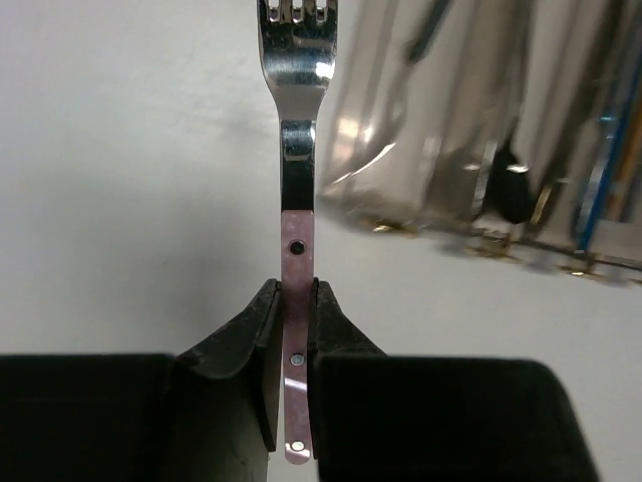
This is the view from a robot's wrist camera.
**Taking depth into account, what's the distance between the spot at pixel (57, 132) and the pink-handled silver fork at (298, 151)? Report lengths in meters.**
0.178 meters

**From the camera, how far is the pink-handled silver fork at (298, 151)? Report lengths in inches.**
4.9 inches

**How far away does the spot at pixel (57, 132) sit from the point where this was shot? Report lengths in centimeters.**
22.5 centimeters

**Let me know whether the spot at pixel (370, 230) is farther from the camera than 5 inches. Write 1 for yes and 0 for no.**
1

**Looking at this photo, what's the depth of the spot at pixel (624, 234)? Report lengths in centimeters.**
33.3 centimeters

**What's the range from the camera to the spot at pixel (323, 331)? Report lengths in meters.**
0.093 meters

